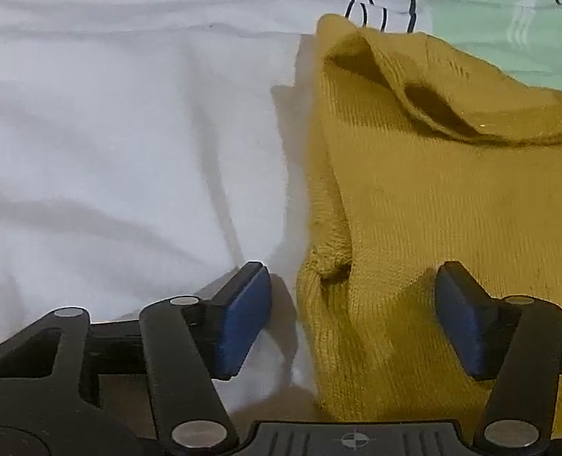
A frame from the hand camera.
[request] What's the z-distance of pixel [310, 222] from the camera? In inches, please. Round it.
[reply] around 6 in
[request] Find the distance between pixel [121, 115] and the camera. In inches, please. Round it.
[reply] around 7 in
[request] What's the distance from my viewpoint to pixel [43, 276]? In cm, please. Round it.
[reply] around 13 cm
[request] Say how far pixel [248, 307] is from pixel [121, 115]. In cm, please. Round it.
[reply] around 10 cm
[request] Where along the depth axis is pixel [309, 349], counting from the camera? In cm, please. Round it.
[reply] around 12 cm
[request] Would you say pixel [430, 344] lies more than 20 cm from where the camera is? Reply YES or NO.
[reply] NO
